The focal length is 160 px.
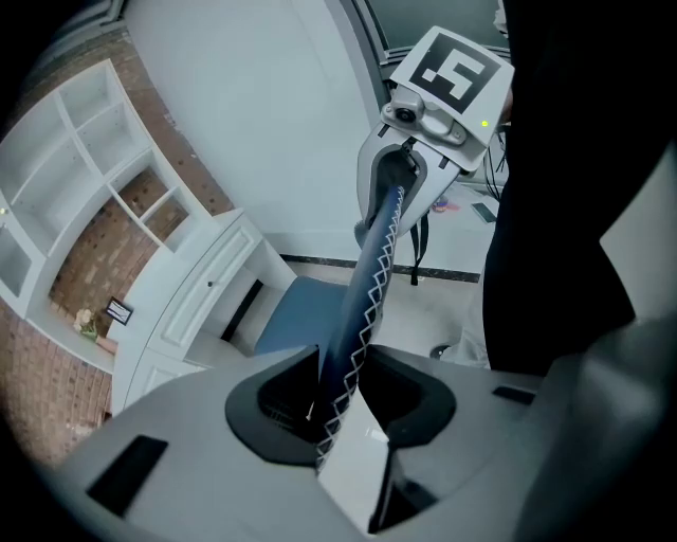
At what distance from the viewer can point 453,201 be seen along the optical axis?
0.665 m

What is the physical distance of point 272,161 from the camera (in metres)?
0.690

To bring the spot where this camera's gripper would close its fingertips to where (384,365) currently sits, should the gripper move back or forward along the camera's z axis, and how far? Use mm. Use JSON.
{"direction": "back", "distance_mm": 29}

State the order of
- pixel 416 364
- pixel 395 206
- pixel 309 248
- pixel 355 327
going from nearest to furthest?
pixel 416 364, pixel 355 327, pixel 395 206, pixel 309 248

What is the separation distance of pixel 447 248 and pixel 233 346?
1634 millimetres

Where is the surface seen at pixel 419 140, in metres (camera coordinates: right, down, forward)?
(0.077, -0.119, 0.113)

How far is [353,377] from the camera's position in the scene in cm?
9.0

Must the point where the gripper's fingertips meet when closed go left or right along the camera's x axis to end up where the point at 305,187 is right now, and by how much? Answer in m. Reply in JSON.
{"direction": "left", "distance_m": 0.170}

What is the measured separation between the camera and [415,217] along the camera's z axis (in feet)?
0.476

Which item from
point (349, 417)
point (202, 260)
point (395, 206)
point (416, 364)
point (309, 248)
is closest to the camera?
point (416, 364)

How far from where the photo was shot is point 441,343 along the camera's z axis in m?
0.703

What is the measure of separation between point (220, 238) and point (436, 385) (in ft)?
2.251

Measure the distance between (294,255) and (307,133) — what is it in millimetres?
984

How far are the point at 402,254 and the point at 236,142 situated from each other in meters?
1.126

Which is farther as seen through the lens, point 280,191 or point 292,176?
point 280,191

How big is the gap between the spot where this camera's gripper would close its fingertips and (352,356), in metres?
0.015

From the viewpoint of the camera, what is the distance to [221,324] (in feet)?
3.571

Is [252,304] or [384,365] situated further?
[252,304]

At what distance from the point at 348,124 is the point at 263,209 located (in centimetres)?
79.8

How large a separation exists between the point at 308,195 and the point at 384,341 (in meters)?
0.895

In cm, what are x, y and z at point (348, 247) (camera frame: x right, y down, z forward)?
(7.8, -14.3, 101.7)

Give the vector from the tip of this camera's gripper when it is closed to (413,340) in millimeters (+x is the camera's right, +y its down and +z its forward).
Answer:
(403, 328, 655)

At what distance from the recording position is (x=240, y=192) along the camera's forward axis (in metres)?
0.962

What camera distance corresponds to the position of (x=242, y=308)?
49.57 inches

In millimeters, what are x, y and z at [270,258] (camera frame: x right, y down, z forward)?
(-362, -58, 836)

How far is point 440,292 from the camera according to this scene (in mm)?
851

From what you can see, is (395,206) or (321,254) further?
(321,254)
